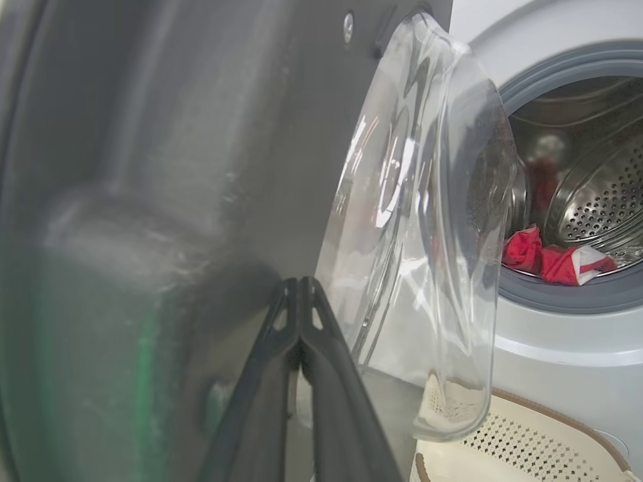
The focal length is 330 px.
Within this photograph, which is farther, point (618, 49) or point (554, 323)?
point (554, 323)

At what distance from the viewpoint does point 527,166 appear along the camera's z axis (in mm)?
742

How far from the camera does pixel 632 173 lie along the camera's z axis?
65.6cm

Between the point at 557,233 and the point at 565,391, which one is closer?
the point at 565,391

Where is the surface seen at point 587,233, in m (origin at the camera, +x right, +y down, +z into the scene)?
(0.576, -0.016, 0.722)

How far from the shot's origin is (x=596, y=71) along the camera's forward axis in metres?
0.369

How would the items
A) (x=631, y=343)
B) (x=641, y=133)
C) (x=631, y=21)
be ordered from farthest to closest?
1. (x=641, y=133)
2. (x=631, y=343)
3. (x=631, y=21)

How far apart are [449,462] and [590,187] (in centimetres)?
61.9

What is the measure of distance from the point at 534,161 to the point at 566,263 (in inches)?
12.62

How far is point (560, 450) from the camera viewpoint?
527 mm

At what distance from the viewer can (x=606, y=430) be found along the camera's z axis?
505 mm

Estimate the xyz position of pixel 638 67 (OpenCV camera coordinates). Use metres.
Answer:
(0.336, -0.185, 0.352)

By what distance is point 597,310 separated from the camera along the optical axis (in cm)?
46.2

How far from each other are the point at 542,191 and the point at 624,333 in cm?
37.6

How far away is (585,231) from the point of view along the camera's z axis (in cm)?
72.3

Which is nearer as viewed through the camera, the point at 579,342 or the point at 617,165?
the point at 579,342

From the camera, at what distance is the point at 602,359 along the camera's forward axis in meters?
0.476

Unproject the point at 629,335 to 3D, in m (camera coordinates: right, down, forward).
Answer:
(0.434, 0.132, 0.458)

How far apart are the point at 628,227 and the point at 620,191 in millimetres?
78

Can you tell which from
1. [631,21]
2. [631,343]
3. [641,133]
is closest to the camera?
[631,21]

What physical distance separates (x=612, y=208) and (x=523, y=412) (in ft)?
1.529

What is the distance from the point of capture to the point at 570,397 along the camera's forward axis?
510mm

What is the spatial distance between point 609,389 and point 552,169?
1.484 feet
